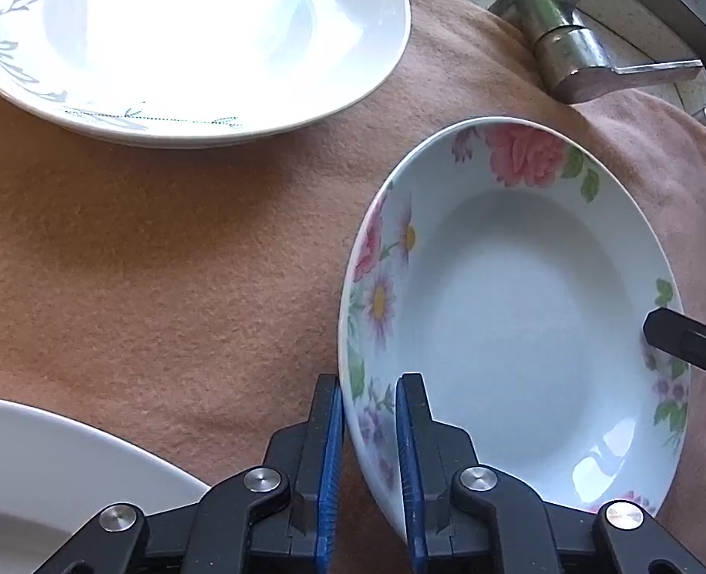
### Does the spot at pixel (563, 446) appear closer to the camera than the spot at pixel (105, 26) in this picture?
No

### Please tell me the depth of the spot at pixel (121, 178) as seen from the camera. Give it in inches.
5.2 inches

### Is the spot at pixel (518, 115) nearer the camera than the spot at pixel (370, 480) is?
No

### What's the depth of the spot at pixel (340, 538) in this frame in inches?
5.4 inches

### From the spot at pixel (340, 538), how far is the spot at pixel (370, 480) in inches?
1.5 inches

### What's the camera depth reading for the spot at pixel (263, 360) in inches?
5.5 inches

